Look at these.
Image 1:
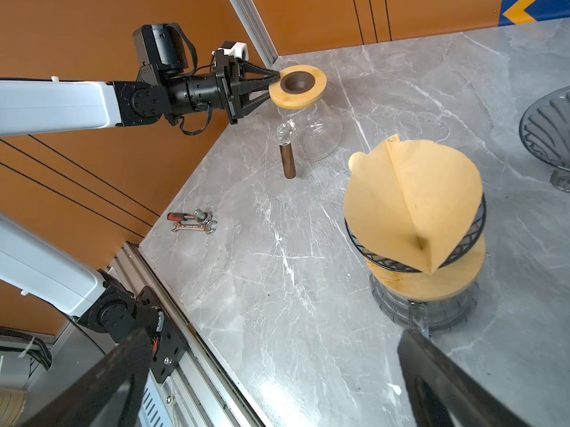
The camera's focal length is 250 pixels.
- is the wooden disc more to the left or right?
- right
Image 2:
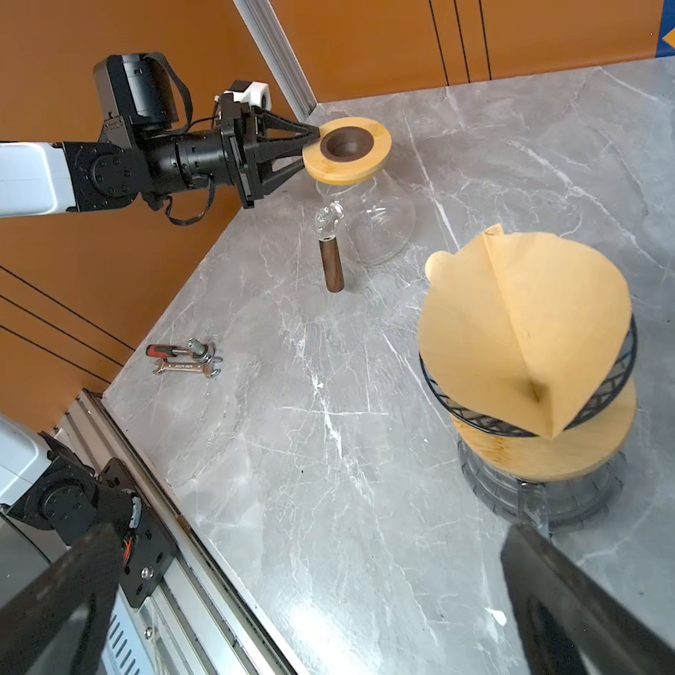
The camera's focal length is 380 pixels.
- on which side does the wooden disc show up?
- right
